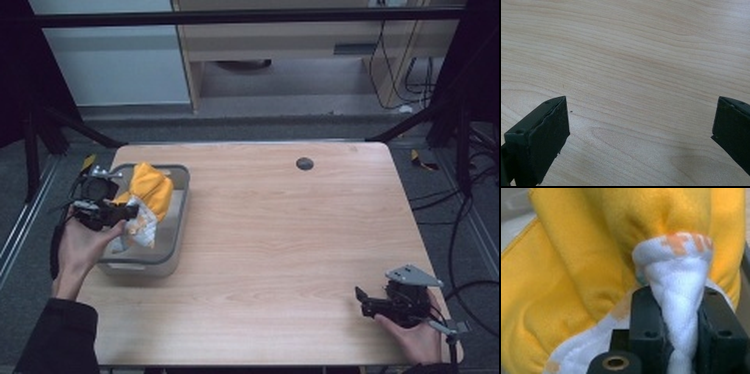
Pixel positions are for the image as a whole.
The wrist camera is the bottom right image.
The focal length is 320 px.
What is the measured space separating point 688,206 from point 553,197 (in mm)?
82

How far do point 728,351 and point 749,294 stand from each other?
0.435ft

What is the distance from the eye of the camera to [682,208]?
9.0 centimetres

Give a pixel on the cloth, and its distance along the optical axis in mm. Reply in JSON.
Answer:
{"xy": [638, 205], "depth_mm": 88}

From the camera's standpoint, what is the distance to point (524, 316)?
168mm

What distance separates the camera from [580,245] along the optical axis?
0.482 ft

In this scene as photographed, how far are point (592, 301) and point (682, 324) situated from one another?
5.9cm

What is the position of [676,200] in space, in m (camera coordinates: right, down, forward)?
(0.014, -0.022, 0.090)

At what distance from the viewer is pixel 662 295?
0.297 feet

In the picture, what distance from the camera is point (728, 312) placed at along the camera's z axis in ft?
0.283

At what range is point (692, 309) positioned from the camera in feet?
0.292

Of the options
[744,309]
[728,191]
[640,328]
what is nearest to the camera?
[640,328]

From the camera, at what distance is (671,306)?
0.089 metres

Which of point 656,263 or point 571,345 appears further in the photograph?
point 571,345

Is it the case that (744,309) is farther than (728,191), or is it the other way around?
(744,309)

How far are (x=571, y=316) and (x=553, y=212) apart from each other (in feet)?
0.162

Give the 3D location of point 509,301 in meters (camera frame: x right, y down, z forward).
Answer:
(-0.063, 0.012, 0.179)

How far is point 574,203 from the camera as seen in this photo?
14.7cm
